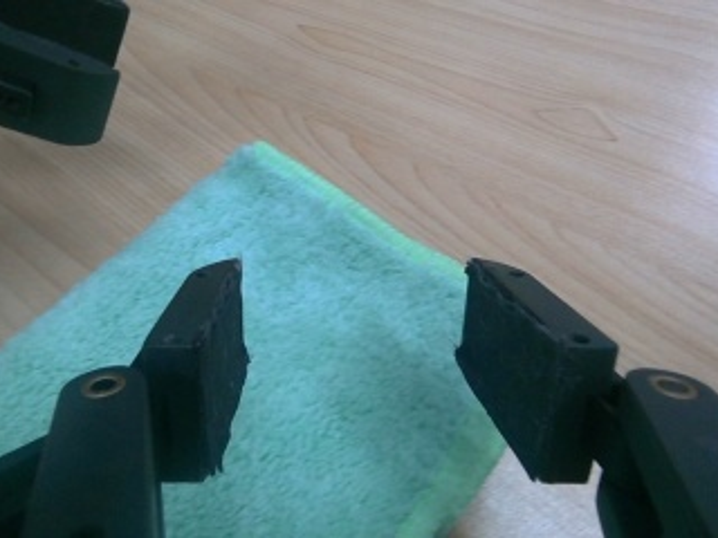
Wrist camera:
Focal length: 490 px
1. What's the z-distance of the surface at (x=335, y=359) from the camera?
13.6 cm.
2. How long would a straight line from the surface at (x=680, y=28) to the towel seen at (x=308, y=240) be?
19.9 cm.
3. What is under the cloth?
A wood-grain surface
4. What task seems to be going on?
Picking up or folding a cloth
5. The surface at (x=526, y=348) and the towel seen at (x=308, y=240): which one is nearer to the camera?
The surface at (x=526, y=348).
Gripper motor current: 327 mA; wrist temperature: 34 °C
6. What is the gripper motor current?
The gripper motor current is 327 mA.
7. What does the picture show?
Dark gripper fingers are held over a fluffy teal cloth with a bright green edge, on a wood-grain surface.
